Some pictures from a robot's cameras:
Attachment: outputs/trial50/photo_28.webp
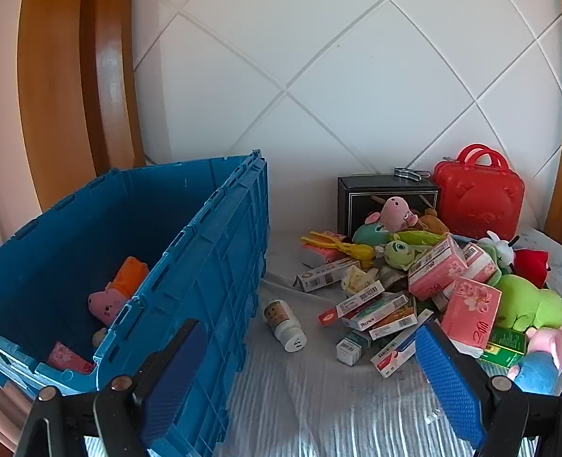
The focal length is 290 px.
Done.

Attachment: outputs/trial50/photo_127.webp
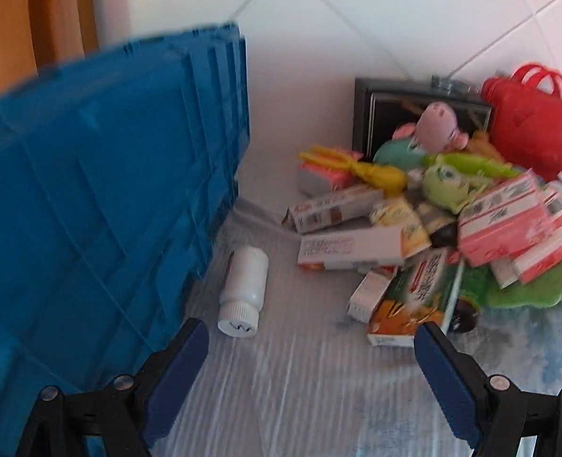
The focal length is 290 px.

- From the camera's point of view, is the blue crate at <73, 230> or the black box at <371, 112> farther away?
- the black box
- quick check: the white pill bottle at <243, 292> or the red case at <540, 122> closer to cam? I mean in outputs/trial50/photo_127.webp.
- the white pill bottle
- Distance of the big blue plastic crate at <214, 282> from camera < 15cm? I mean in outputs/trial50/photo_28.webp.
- no
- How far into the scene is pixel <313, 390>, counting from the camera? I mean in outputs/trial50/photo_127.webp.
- 25.4cm
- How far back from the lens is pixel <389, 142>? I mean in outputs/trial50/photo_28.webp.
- 78.4cm
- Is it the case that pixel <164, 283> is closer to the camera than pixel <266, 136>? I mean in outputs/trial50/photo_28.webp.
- yes
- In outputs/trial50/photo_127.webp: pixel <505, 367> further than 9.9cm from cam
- yes
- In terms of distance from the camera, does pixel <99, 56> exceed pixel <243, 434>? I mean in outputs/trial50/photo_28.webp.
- yes
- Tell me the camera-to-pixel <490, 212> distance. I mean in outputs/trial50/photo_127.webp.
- 26.4cm
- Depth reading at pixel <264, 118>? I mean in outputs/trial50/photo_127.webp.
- 62.5cm
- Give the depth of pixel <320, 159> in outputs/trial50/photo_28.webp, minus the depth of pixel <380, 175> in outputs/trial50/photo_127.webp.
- 39.6cm
